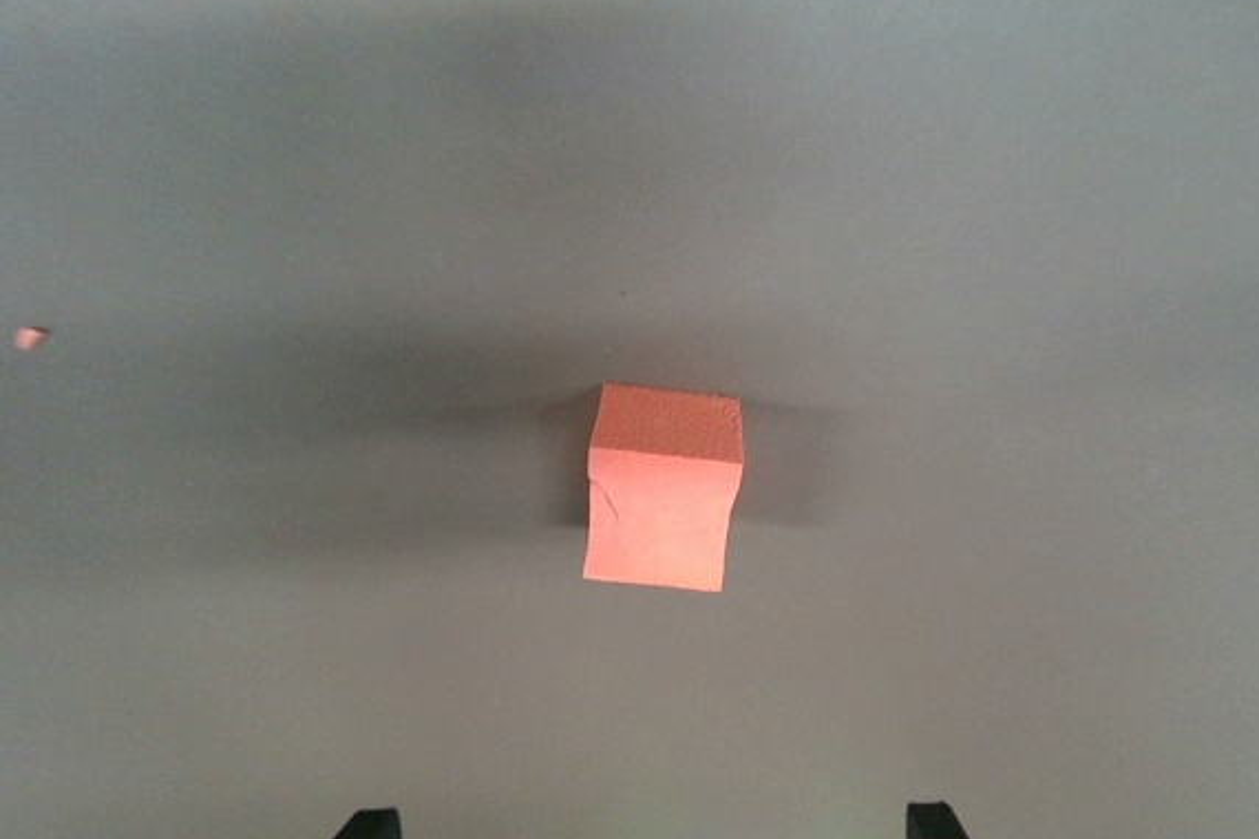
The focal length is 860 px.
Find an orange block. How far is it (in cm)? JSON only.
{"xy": [665, 449], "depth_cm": 32.7}
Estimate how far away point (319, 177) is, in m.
0.321
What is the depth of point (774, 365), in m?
0.364
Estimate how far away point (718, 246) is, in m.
0.336
